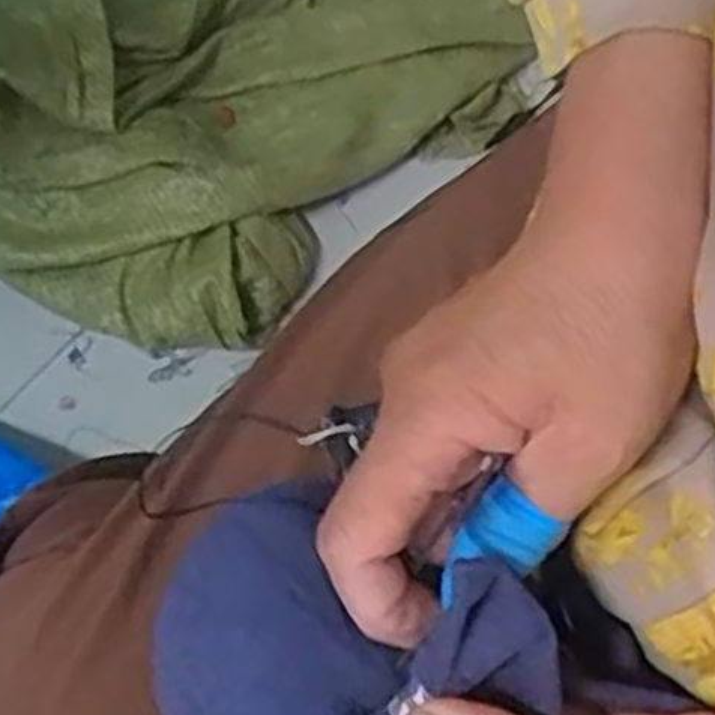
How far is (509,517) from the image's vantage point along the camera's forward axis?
0.281 m

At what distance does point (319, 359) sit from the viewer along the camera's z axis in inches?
15.02

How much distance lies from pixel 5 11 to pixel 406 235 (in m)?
0.592

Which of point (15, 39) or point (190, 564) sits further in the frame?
point (15, 39)

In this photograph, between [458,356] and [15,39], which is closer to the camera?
[458,356]

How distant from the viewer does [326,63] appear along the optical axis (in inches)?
37.27

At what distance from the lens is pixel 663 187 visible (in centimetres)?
27.3

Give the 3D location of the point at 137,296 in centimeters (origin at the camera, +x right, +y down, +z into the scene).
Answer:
(-17.4, -4.9, 87.6)

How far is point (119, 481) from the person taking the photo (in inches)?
17.99

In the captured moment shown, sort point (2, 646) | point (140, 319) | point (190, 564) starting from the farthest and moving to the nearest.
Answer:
point (140, 319), point (2, 646), point (190, 564)

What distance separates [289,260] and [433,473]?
2.021 feet

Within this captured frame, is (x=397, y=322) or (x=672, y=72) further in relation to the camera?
(x=397, y=322)

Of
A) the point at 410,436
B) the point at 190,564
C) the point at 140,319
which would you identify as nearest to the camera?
the point at 410,436

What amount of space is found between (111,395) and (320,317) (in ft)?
1.652

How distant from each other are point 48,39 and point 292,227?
0.249m

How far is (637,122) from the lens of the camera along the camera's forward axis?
0.919 feet

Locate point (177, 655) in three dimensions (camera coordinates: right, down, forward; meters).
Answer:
(-0.047, 0.077, 0.295)

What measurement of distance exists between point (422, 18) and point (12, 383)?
1.561 feet

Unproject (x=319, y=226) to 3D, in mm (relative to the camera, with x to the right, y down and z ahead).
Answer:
(-32, -112, 923)

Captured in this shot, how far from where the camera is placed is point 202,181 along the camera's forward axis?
87.0 centimetres

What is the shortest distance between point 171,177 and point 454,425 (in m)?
0.651

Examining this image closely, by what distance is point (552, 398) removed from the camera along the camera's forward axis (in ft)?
0.875

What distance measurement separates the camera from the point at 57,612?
352mm
